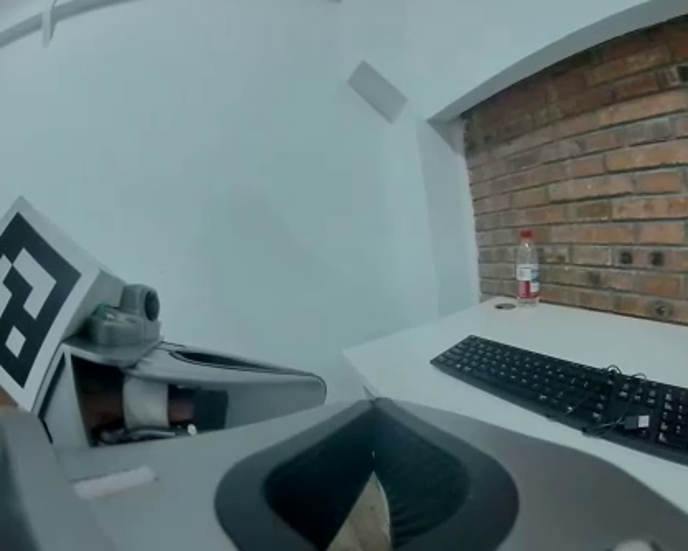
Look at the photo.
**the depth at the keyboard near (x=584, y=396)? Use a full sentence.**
The range from the camera to the keyboard near (x=584, y=396) is 21.4 centimeters.

